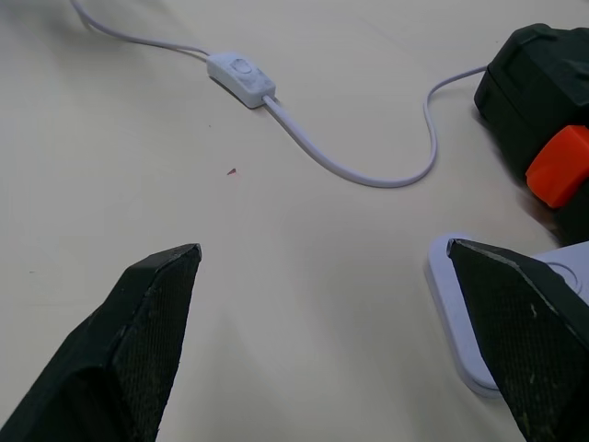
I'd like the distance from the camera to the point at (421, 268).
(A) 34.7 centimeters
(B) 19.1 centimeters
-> (B)
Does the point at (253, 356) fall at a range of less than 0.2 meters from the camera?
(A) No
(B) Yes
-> (B)
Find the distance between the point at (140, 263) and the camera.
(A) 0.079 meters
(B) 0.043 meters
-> (A)
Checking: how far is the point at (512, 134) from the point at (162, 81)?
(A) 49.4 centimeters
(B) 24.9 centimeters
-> (B)
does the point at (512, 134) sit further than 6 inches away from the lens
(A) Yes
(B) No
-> (A)
